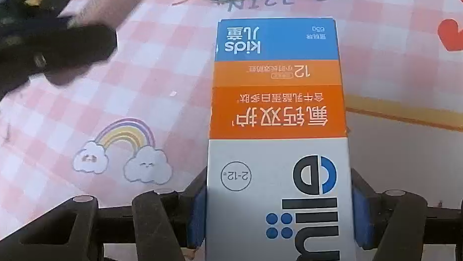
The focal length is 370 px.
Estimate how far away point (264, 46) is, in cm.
14.4
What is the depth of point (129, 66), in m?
0.336
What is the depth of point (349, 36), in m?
0.296
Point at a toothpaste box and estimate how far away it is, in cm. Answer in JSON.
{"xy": [278, 125], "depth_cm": 12.9}
